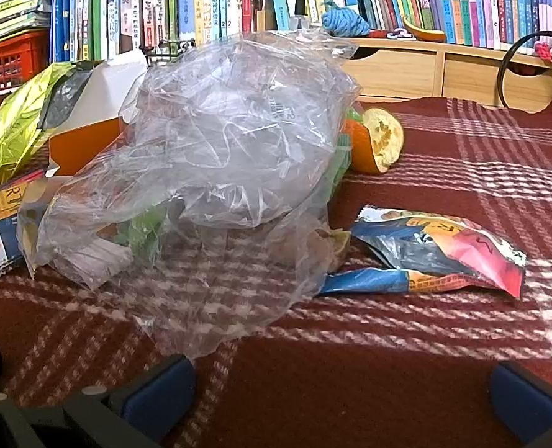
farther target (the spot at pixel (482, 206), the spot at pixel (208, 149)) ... the spot at pixel (482, 206)
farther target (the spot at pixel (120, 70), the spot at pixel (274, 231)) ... the spot at pixel (120, 70)
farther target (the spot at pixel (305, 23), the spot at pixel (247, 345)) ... the spot at pixel (305, 23)
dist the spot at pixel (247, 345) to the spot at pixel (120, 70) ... 11.9 inches
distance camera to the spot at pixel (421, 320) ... 6.7 inches
